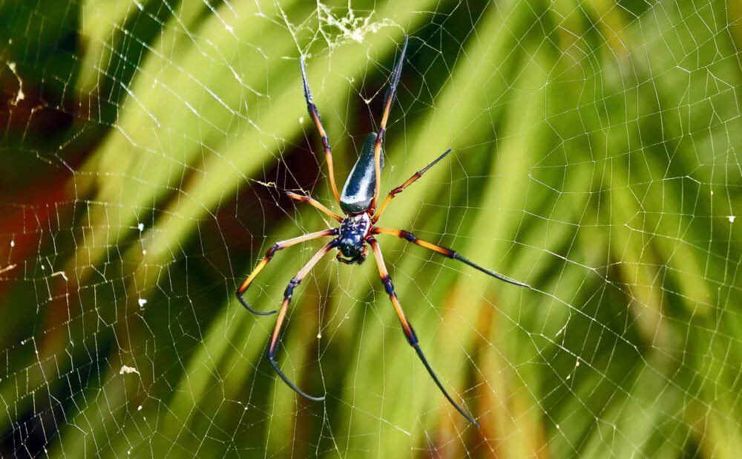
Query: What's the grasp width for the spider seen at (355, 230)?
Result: 7.2 cm
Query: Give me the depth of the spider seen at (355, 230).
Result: 17.6 cm
